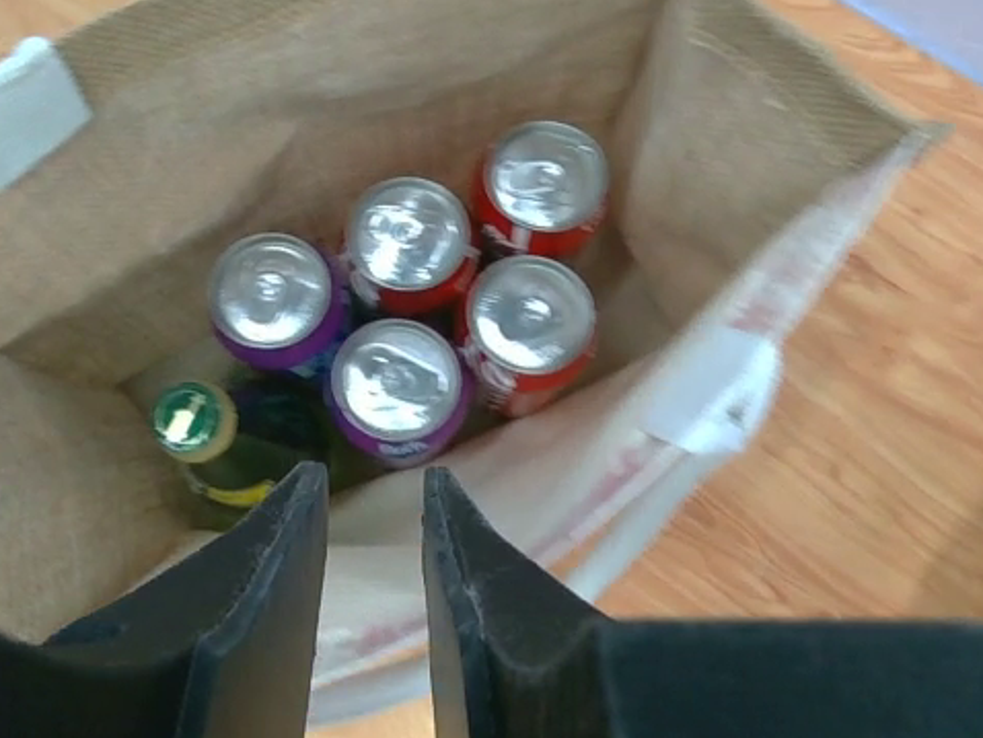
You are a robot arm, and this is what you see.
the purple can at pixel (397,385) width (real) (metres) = 0.063
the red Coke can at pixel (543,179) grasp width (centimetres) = 6.0
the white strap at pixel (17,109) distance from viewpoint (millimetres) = 235
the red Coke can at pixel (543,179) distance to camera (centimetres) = 36.4
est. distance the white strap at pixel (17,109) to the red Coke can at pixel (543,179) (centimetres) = 22.0
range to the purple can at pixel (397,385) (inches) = 13.8
